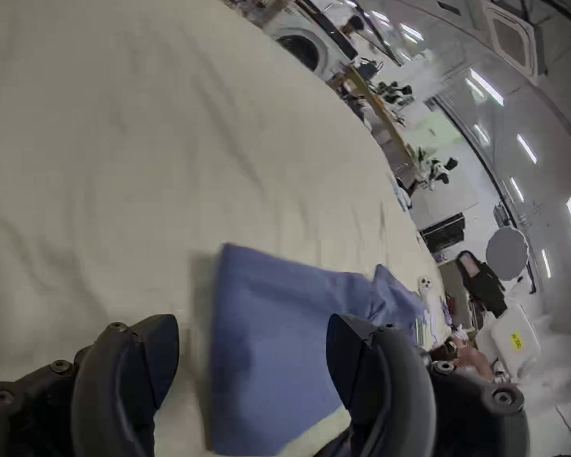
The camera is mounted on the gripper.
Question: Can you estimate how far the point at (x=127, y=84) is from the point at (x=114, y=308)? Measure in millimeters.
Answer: roughly 192 mm

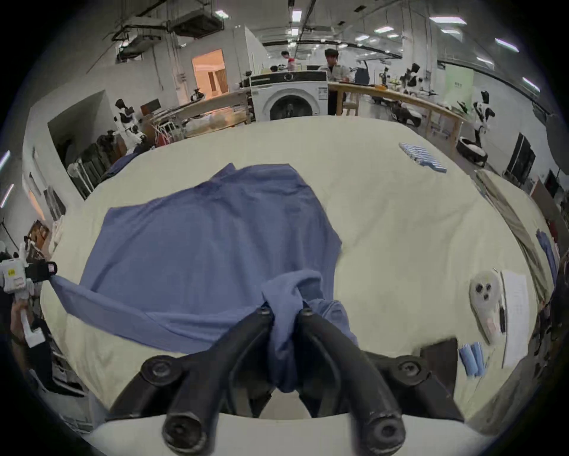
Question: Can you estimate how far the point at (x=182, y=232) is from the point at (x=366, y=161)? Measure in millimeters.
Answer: roughly 495 mm

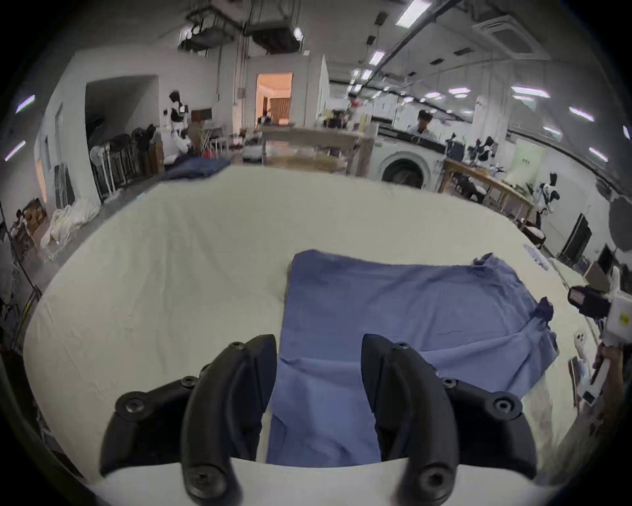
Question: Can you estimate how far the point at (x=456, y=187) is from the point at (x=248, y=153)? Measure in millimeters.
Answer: roughly 4674 mm

